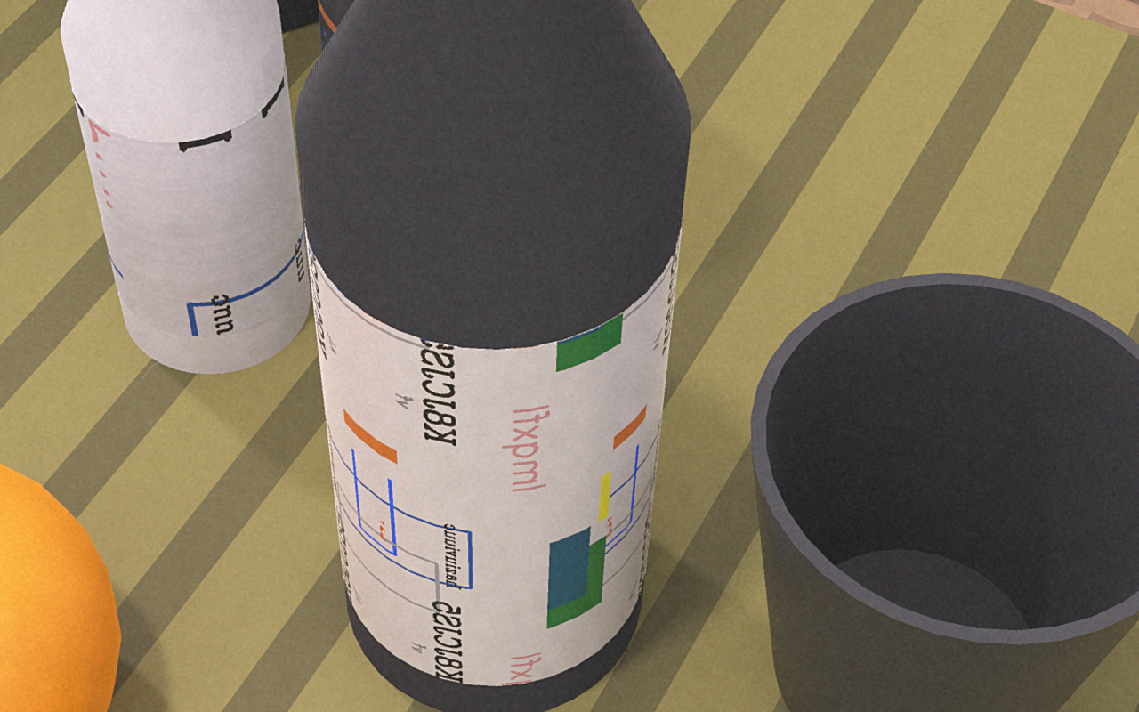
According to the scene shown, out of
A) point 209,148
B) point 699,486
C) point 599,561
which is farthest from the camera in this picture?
point 699,486

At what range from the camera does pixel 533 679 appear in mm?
438

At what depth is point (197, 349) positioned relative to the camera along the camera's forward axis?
0.500m

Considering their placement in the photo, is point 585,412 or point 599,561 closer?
point 585,412

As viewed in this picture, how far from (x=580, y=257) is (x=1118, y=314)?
24.0 cm

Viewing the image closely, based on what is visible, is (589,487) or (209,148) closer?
(589,487)

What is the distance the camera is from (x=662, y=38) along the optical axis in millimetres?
590

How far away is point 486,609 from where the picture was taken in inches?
16.26

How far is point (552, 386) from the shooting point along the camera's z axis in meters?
0.358

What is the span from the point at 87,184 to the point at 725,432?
0.614ft

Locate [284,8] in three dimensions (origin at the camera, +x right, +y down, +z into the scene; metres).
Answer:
(-0.082, -0.100, 0.579)

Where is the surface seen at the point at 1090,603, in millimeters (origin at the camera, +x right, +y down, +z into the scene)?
(112, 53, 433)

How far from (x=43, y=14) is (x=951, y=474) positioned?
0.301m

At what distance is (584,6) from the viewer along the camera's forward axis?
0.320 meters

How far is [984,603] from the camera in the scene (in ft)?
1.531

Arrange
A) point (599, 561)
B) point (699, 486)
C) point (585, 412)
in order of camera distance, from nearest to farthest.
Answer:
point (585, 412), point (599, 561), point (699, 486)

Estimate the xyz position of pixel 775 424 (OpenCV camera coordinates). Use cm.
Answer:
(4.2, 1.4, 41.1)

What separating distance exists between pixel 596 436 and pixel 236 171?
127 mm

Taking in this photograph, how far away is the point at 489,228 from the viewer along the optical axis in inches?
12.90

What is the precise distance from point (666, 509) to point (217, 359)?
0.387 ft

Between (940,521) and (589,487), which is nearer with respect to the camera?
(589,487)

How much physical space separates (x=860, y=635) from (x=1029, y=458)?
0.082m

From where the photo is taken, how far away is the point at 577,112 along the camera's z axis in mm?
324
